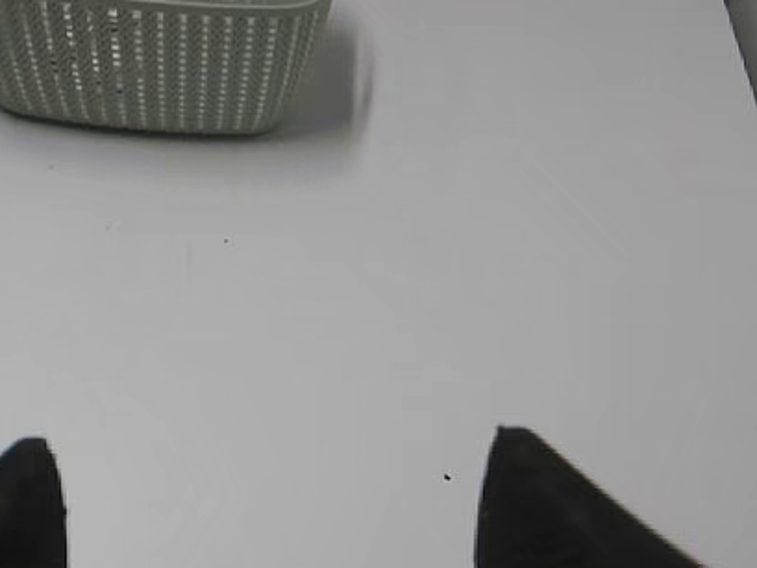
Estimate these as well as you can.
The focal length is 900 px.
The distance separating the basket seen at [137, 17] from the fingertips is 14.2 inches.
